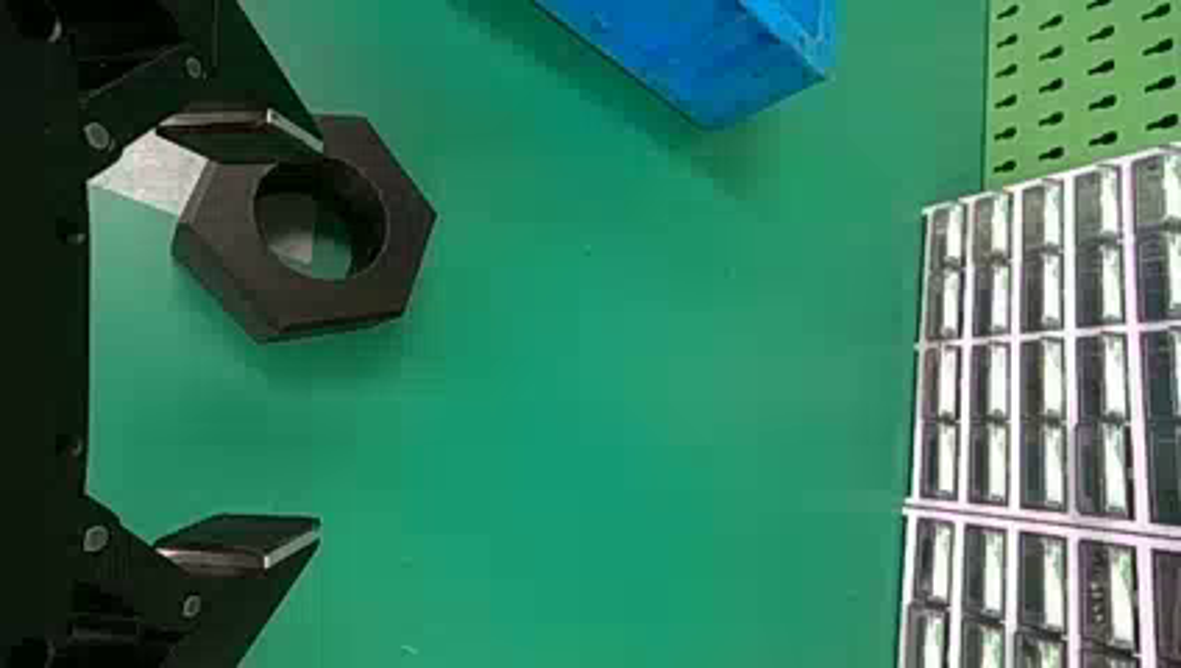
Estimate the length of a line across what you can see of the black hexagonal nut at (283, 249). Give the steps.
Real size ≈ 9.2 cm
Edge pixels: (205, 284), (419, 190)
Apparent size = sqrt((419 - 205)^2 + (284 - 190)^2) = 234 px
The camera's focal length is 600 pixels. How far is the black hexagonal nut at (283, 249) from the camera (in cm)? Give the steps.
Distance from the camera = focal length * real size / apparent size = 600 * 9.2 / 234 = 23.6 cm
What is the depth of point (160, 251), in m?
0.245
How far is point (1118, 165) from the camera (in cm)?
53.3
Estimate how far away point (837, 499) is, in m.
0.518
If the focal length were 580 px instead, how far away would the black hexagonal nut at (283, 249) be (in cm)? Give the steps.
Distance from the camera = focal length * real size / apparent size = 580 * 9.2 / 234 = 22.8 cm
